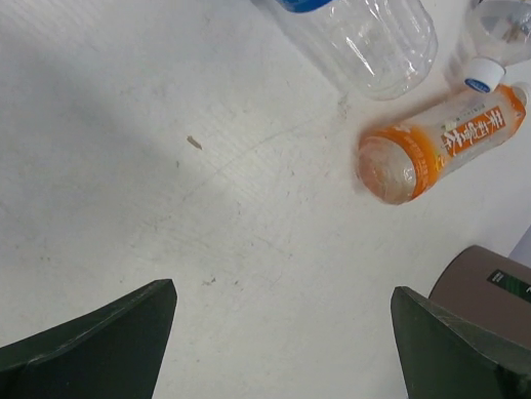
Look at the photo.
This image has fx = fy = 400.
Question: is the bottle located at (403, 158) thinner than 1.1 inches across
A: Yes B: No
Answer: B

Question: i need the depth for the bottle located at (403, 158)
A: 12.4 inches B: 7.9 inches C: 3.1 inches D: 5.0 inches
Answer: A

